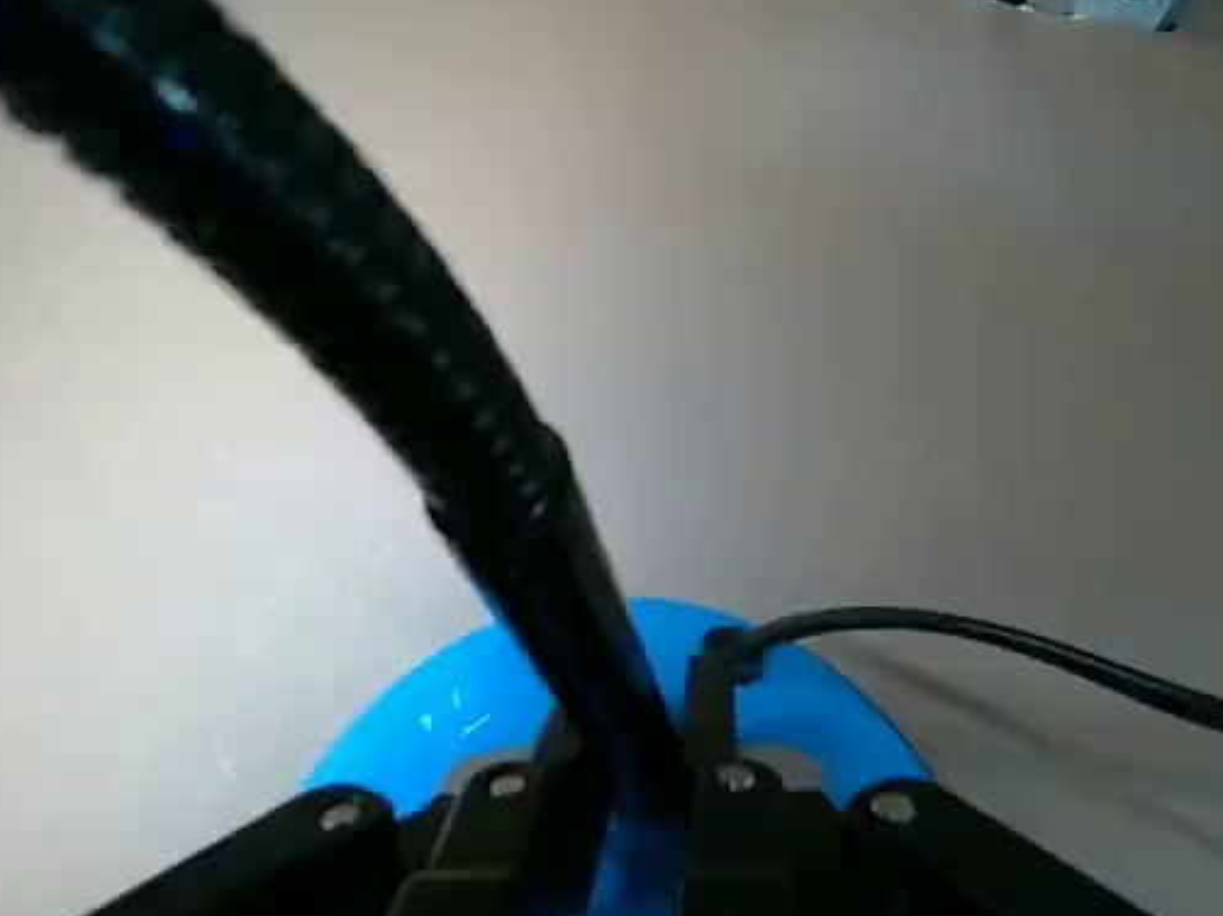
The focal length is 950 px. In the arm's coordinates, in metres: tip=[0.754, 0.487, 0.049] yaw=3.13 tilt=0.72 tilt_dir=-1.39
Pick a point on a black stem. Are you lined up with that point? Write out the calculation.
Black stem: pixel (361, 239)
Spot straight below the gripper: (655, 697)
Error right in the picture ≈ 0.010 m, ignoring height (the point only appears left of the landing spot because of the viewpoint)
Error up in the picture ≈ -0.005 m, ignoring height (the point only appears above the landing spot because of the viewpoint)
Picture right, in the arm's axes = (cos(yaw), sin(yaw)) = (cos(3.13), sin(3.13)) = (-1.000, 0.012)
Picture up, in the arm's axes = (-sin(yaw), cos(yaw)) = (-0.012, -1.000)
Move = error right * picture right + error up * picture up = 0.010 * (-1.000, 0.012) + (-0.005) * (-0.012, -1.000) = (-0.010, 0.005) m
New position = tip + move = (0.754, 0.487) + (-0.010, 0.005) = (0.744, 0.492) m
Distance to move = sqrt((-0.010)^2 + 0.005^2) = 0.011 m
Lined up (within 0.02 m)? 0.011 < 0.02, so yes
